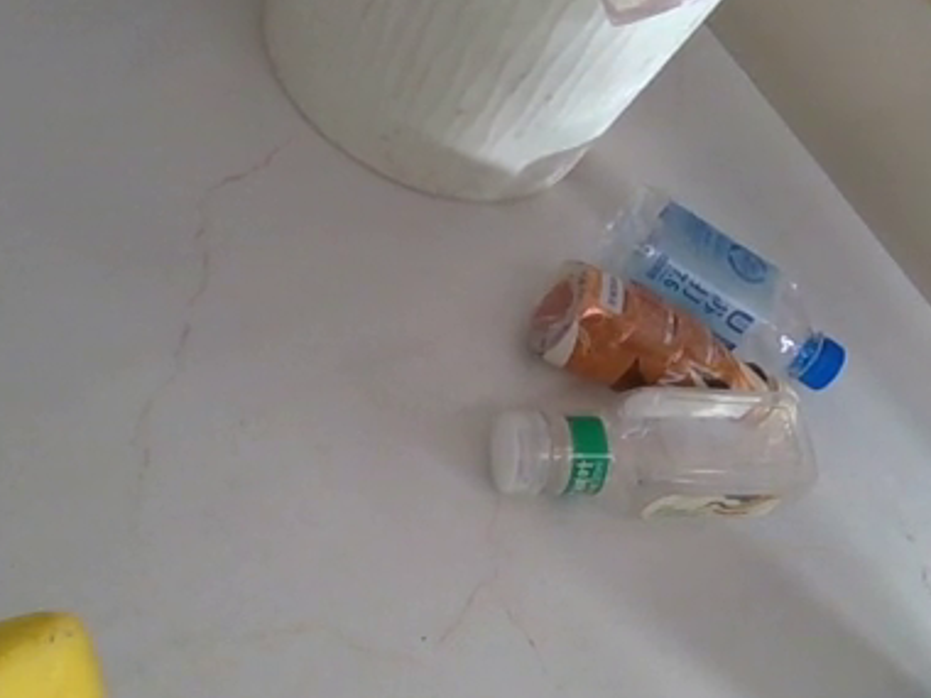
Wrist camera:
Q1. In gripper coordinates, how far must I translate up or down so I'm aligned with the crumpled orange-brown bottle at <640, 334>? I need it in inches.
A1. Shift 6.2 inches down.

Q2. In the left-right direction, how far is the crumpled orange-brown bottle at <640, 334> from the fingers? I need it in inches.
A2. Estimate: 1.6 inches to the right.

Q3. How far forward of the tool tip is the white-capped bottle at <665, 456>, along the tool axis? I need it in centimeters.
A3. Around 32.4 centimeters to go.

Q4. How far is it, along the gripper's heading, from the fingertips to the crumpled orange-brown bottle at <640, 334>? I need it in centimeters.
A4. Roughly 37.0 centimeters.

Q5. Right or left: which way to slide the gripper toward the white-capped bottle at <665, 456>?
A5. From what I can see, right.

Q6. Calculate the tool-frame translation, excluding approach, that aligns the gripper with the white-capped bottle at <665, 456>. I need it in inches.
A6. Go 2.0 inches to the right and 7.9 inches down.

